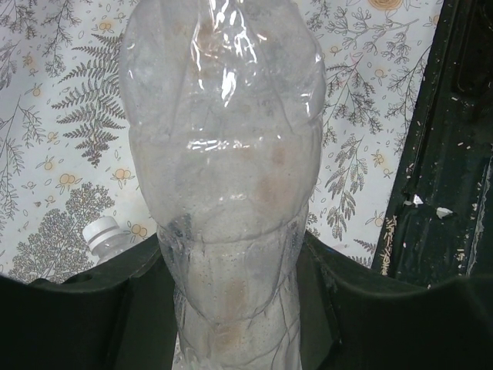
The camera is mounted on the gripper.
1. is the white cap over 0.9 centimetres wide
Yes.
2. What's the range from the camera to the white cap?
25.9 centimetres.
